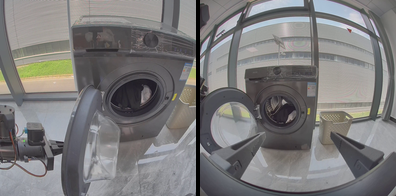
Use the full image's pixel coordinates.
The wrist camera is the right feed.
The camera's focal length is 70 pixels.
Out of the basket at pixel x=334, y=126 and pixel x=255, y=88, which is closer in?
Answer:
pixel x=255, y=88
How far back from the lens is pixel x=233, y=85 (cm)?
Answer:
~102.2 centimetres
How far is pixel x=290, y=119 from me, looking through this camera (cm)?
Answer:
~64.6 centimetres
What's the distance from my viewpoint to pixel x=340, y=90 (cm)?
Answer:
~106.6 centimetres
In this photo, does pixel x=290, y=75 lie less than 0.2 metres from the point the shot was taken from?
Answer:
no
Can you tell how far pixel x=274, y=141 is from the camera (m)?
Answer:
~0.621 metres
